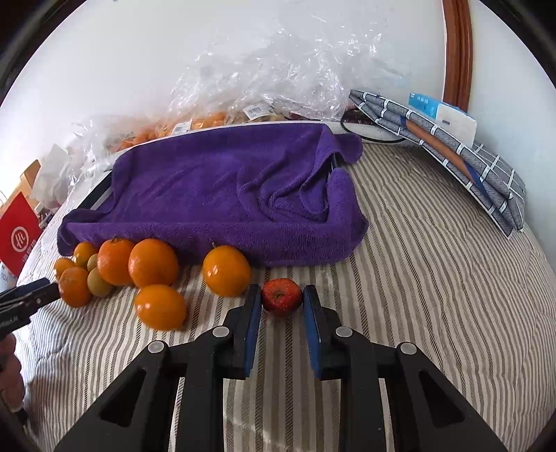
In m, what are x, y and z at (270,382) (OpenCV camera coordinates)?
(-0.007, 0.082, 0.100)

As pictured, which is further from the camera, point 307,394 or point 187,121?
point 187,121

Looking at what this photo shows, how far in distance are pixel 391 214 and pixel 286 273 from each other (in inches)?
4.57

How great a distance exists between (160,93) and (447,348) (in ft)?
2.090

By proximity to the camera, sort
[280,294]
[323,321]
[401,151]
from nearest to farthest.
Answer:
[323,321]
[280,294]
[401,151]

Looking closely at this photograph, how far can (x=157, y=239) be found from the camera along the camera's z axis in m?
0.142

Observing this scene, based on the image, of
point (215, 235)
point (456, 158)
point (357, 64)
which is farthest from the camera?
point (357, 64)

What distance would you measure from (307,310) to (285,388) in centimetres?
4.9

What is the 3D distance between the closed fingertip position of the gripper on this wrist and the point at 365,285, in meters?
0.057

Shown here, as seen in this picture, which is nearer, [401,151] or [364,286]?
[364,286]

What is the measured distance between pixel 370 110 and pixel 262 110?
18.5cm

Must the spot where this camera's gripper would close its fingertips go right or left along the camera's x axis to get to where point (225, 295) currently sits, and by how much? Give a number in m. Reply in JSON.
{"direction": "left", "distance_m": 0.038}

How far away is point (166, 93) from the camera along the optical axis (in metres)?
0.364

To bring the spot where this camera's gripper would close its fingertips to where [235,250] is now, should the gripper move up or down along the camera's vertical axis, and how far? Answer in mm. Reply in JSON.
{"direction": "up", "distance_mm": 27}

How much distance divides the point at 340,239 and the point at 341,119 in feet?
0.772

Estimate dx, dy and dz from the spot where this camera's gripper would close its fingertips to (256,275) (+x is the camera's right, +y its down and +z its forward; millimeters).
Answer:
(-20, -8, 23)

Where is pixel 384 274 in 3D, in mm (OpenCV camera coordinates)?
(75, 28, 143)

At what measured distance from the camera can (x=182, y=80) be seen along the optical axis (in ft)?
1.137

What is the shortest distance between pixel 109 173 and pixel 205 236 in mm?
267

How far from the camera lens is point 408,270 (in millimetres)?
143

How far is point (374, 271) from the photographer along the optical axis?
0.145 m

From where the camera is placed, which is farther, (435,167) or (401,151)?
(401,151)

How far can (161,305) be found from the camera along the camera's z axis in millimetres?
111

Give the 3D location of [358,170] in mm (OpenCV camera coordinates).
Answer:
(93, -81, 242)

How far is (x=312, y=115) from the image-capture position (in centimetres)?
28.5

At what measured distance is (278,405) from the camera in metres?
0.090

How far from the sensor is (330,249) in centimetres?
13.5
